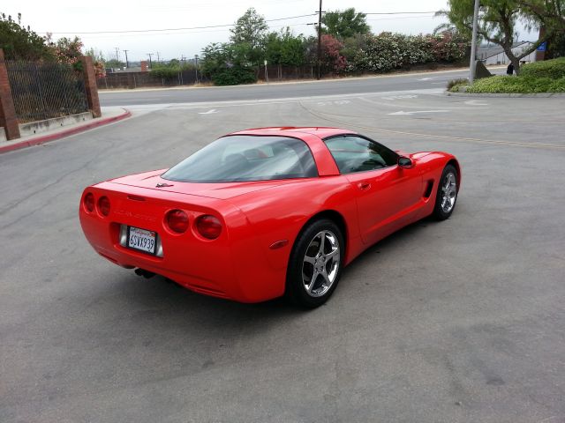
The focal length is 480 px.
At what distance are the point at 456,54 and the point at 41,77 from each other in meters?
47.7

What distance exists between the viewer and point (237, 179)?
374 centimetres

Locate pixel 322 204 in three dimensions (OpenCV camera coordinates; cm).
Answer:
(31, -5, 367)

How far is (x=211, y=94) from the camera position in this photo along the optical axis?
3597 centimetres

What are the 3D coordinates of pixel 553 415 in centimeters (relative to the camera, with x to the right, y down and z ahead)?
(141, 106, 249)

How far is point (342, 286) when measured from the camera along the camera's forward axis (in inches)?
163

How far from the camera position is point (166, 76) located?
5428 centimetres

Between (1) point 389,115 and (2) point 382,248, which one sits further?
(1) point 389,115

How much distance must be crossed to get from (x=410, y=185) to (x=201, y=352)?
2783 millimetres

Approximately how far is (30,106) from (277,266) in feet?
52.6

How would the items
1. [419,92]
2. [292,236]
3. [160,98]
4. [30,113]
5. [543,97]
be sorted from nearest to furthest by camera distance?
[292,236], [30,113], [543,97], [419,92], [160,98]

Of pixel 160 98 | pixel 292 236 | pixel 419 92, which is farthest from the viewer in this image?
pixel 160 98

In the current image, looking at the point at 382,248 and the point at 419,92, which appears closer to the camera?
the point at 382,248

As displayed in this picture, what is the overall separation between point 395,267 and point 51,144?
1264 cm

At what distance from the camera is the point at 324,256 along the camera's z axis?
3764mm

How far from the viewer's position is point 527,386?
2725mm

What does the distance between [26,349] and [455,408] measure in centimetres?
281

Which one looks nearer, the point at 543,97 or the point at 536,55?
the point at 543,97

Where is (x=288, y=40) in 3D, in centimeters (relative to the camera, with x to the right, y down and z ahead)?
(63, -1891, 5288)

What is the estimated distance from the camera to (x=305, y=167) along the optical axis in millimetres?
3910

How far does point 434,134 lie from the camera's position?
1262 centimetres

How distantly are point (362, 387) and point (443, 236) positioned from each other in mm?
2888

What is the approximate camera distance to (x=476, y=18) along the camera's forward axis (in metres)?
24.5
